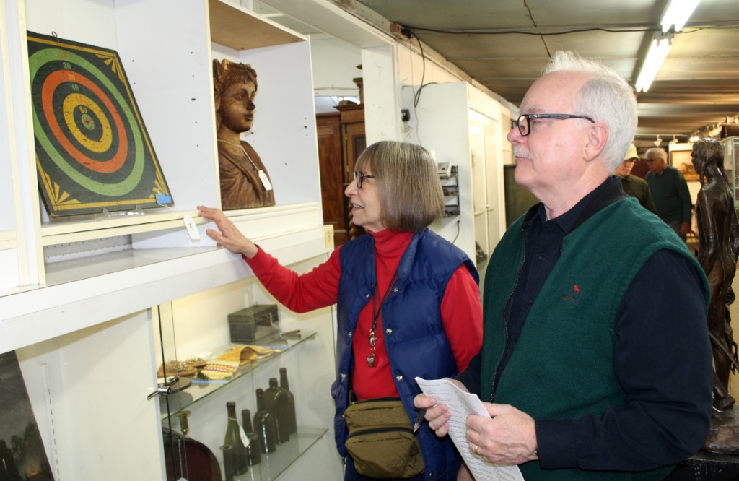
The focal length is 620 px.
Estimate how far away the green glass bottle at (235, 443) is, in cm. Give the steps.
Opposite edges: (226, 403), (244, 473)
Actual span ≈ 25.4 cm
Span in pixels = √((244 − 226)² + (473 − 403)²) = 72 px
Distance from the camera = focal length × actual span / span in pixels = 620 × 25.4 / 72 = 218.7 cm
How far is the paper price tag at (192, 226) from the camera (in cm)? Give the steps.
Opposite edges: (186, 214), (196, 241)
Actual span ≈ 8.1 cm
Span in pixels = √((196 − 186)² + (241 − 214)²) = 29 px
Distance from the camera = focal length × actual span / span in pixels = 620 × 8.1 / 29 = 173.2 cm
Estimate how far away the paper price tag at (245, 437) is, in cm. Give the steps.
Opposite edges: (239, 426), (248, 446)
Actual span ≈ 7.6 cm
Span in pixels = √((248 − 239)² + (446 − 426)²) = 22 px
Distance from the camera = focal length × actual span / span in pixels = 620 × 7.6 / 22 = 214.2 cm
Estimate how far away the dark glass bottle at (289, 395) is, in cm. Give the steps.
Opposite edges: (281, 367), (296, 432)
Actual span ≈ 27.2 cm
Span in pixels = √((296 − 281)² + (432 − 367)²) = 67 px
Distance from the camera = focal length × actual span / span in pixels = 620 × 27.2 / 67 = 251.7 cm
